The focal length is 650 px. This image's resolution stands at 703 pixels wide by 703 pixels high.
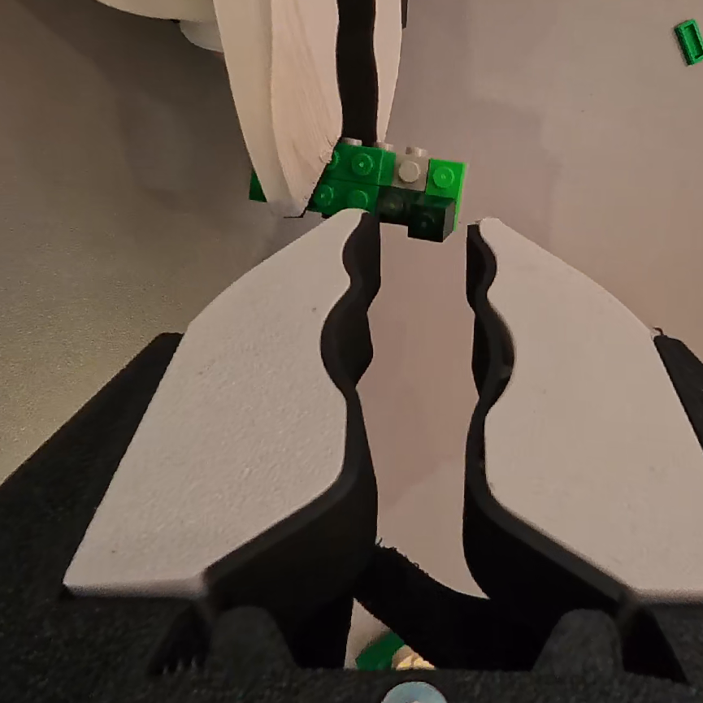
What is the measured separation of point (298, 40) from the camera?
0.121 metres

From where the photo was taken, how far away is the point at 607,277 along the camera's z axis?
0.245 meters

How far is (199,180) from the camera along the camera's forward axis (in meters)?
0.212

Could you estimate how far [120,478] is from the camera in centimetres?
7.8

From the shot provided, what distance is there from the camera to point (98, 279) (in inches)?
8.42

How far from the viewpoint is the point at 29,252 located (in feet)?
0.684

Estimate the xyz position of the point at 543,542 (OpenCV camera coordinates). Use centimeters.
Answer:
(2.0, 1.9, 6.8)

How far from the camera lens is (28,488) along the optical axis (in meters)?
0.078

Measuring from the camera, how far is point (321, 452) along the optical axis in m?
0.079

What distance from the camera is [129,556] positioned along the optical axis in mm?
71
